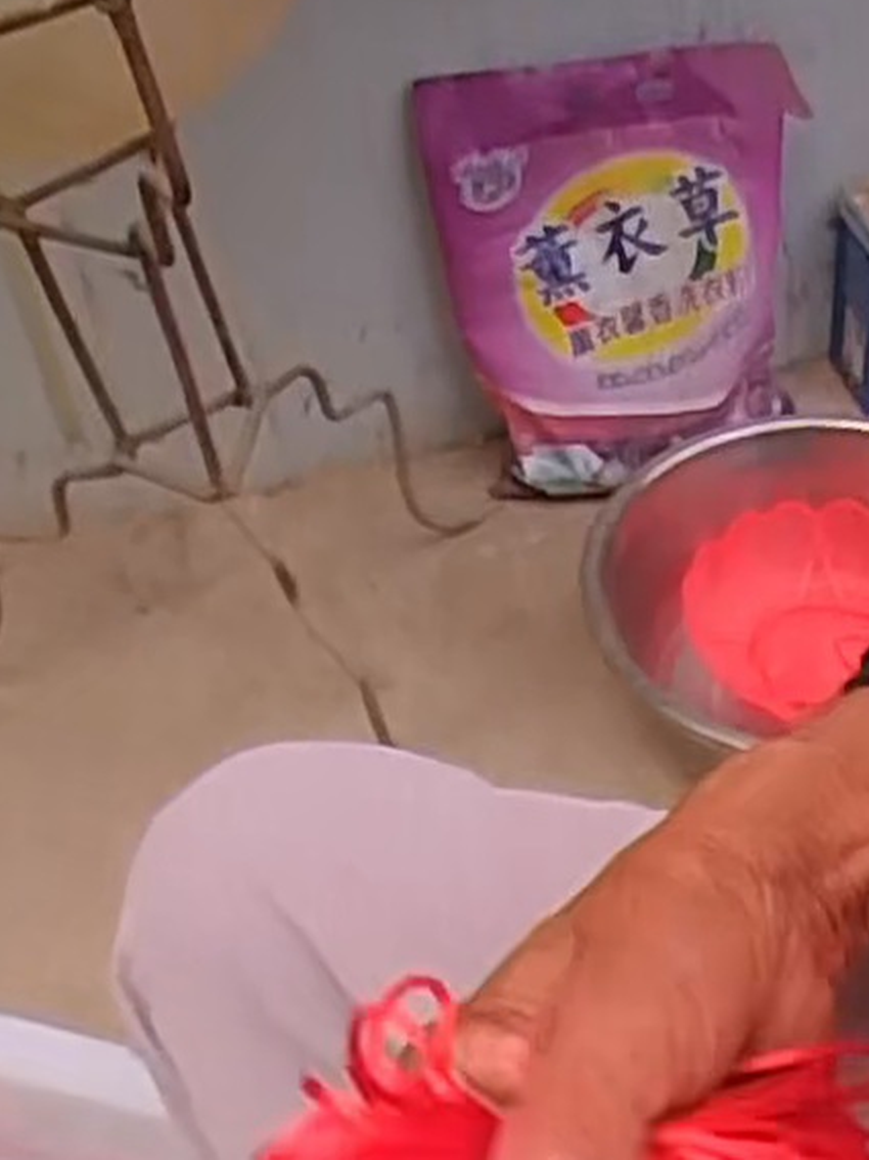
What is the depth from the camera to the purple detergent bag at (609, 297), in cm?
111.2
